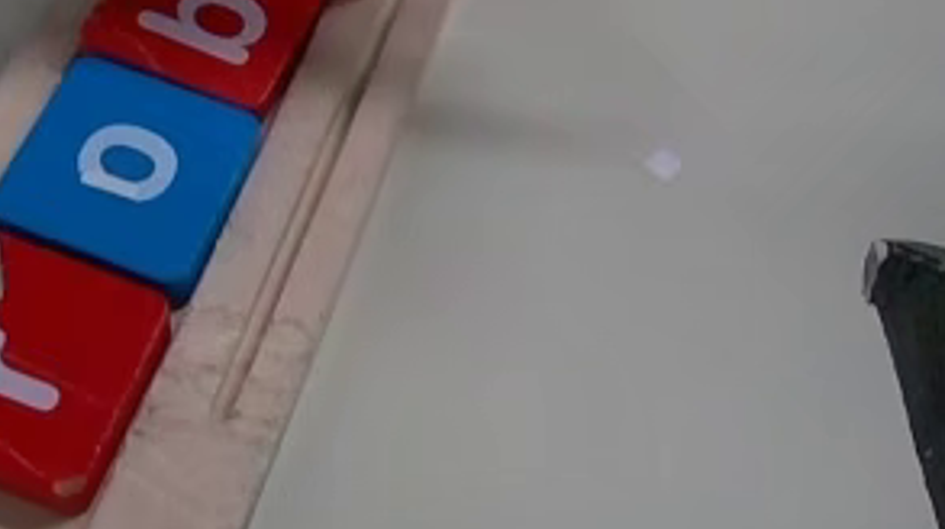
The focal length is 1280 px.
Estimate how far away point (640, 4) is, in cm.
21.0
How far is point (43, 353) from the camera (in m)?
0.167
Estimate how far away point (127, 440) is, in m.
0.164
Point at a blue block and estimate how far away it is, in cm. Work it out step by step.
Pixel: (130, 172)
Edge pixels: (34, 130), (227, 213)
Apparent size = sqrt((227 - 34)^2 + (213 - 130)^2) = 210 px
Actual size ≈ 3.1 cm
Depth = focal length * actual size / apparent size = 1280 * 3.1 / 210 = 18.9 cm
